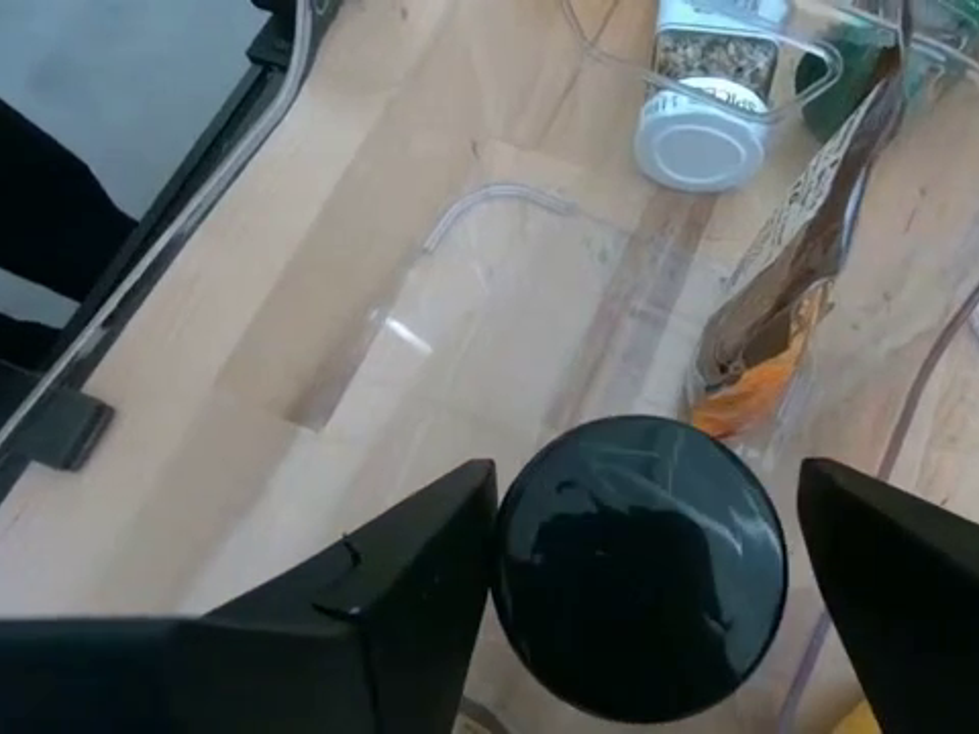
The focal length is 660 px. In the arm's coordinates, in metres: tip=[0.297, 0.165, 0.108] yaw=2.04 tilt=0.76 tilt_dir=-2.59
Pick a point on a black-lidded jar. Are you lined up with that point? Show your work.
Black-lidded jar: at (637, 565)
Where the gripper would land if lowered vertically: (646, 482)
Gap right in the picture ~ -0.001 m
Gap up in the picture ~ -0.016 m
Picture right, in the arm's axes = (cos(yaw), sin(yaw)) = (cos(2.04), sin(2.04)) = (-0.452, 0.892)
Picture up, in the arm's axes = (-sin(yaw), cos(yaw)) = (-0.892, -0.452)
Move = gap right * picture right + gap up * picture up = -0.001 * (-0.452, 0.892) + (-0.016) * (-0.892, -0.452) = (0.015, 0.006) m
New position = tip + move = (0.297, 0.165) + (0.015, 0.006) = (0.312, 0.171) m
Length of the move = sqrt(0.015**2 + 0.006**2) = 0.016 m
Lined up (within 0.02 m)? 0.016 < 0.02, so yes
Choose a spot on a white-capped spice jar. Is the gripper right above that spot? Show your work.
White-capped spice jar: at (714, 86)
Where the gripper would land if lowered vertically: (646, 482)
Gap right in the picture ~ 0.028 m
Gap up in the picture ~ 0.143 m
Picture right, in the arm's axes = (cos(yaw), sin(yaw)) = (cos(2.04), sin(2.04)) = (-0.452, 0.892)
Picture up, in the arm's axes = (-sin(yaw), cos(yaw)) = (-0.892, -0.452)
Move = gap right * picture right + gap up * picture up = 0.028 * (-0.452, 0.892) + 0.143 * (-0.892, -0.452) = (-0.140, -0.040) m
New position = tip + move = (0.297, 0.165) + (-0.140, -0.040) = (0.157, 0.125) m
Length of the move = sqrt((-0.140)**2 + (-0.040)**2) = 0.146 m
Lined up (within 0.02 m)? 0.146 >= 0.02, so no
